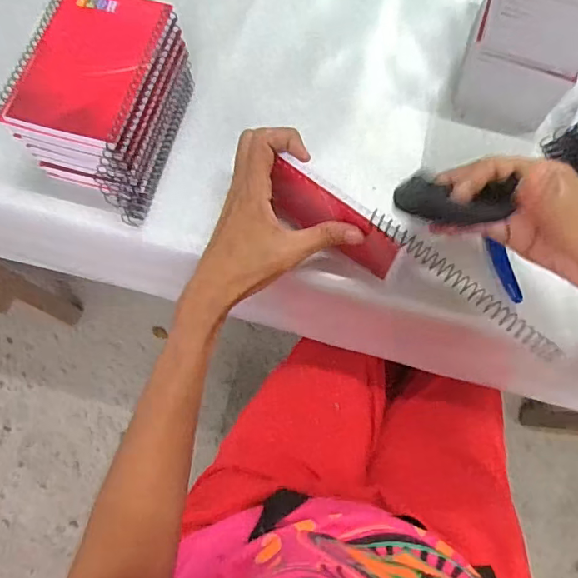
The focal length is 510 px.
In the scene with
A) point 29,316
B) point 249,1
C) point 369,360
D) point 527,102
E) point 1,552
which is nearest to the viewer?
point 527,102

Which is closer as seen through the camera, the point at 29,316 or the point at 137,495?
the point at 137,495

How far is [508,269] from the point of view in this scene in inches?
16.54

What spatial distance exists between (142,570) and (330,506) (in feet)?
0.499

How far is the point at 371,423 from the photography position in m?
0.580

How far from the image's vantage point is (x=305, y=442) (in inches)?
21.21

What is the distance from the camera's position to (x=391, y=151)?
1.517ft

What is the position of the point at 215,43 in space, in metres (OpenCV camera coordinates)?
(-0.069, -0.231, 0.477)

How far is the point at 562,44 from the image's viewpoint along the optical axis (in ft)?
1.256

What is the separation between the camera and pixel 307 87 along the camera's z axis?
0.476 metres

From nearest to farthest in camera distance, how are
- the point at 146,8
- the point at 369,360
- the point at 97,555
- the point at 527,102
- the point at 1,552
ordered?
the point at 97,555 < the point at 146,8 < the point at 527,102 < the point at 369,360 < the point at 1,552

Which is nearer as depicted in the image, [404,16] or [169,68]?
[169,68]

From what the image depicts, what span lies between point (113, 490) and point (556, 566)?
3.519ft

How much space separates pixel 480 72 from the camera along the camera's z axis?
0.441 metres

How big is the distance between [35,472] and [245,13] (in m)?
0.967

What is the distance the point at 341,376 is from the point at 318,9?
1.269 feet

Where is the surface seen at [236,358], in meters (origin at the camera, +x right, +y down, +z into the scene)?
(-0.118, 0.154, 1.130)

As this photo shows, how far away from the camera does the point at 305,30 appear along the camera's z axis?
0.494 meters

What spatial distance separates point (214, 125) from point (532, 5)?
0.854 ft

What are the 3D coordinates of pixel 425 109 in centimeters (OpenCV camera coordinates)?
(12.6, -16.7, 47.7)

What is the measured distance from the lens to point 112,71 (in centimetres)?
36.1

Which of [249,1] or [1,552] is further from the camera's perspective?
[1,552]

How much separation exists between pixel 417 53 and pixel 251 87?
0.165 m
